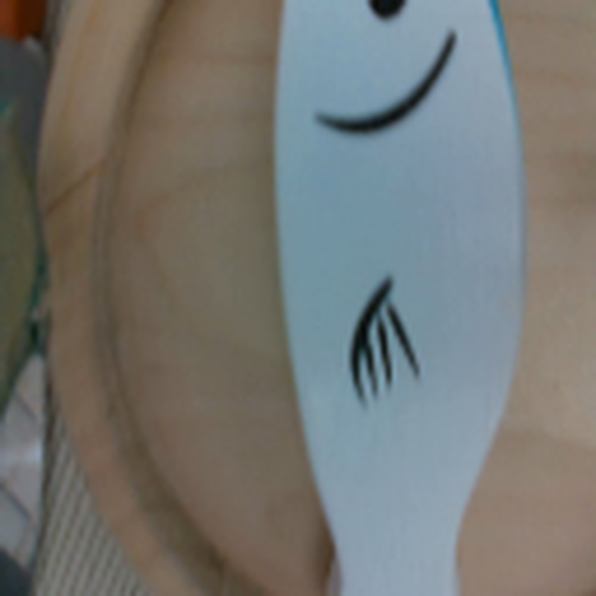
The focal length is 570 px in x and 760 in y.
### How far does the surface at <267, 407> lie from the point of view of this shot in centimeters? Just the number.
9.2

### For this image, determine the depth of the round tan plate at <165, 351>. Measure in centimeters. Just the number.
8.9

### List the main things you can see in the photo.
A white fish-shaped object and a round wooden board or plate.

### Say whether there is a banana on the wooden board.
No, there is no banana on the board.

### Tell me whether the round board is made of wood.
Yes, it looks wooden.

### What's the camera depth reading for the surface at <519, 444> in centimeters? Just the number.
9.5

